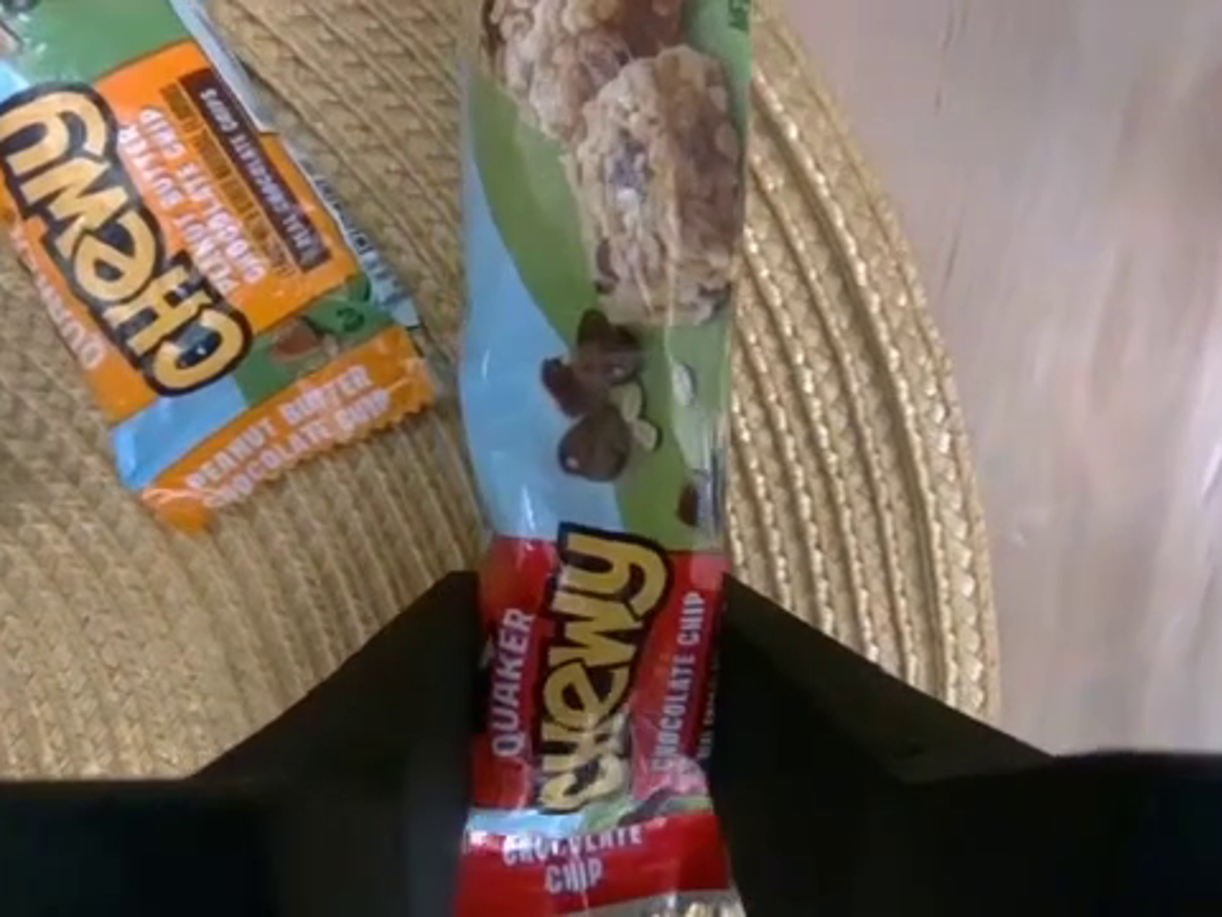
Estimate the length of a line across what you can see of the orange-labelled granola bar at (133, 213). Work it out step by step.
True span: about 3.2 cm
Endpoints: (29, 269), (278, 136)
Span in pixels = sqrt((278 - 29)^2 + (269 - 136)^2) = 282 px
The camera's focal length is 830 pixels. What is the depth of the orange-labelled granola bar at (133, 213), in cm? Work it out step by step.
Distance = focal length * true span / span in pixels = 830 * 3.2 / 282 = 9.4 cm
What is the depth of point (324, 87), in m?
0.102
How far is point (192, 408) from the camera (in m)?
0.097
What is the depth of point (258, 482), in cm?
10.5
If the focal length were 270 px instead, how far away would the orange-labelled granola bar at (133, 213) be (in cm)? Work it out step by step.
Distance = focal length * true span / span in pixels = 270 * 3.2 / 282 = 3.1 cm
